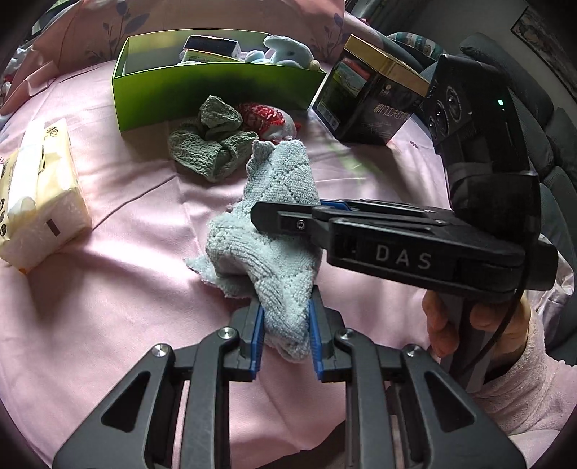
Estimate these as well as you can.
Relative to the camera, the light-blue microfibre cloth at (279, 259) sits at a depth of 11.5 centimetres.
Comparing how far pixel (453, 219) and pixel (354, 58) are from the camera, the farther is pixel (354, 58).
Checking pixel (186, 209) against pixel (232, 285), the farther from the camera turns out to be pixel (186, 209).
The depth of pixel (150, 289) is 12.4 centimetres.
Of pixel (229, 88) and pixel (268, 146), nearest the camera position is pixel (268, 146).
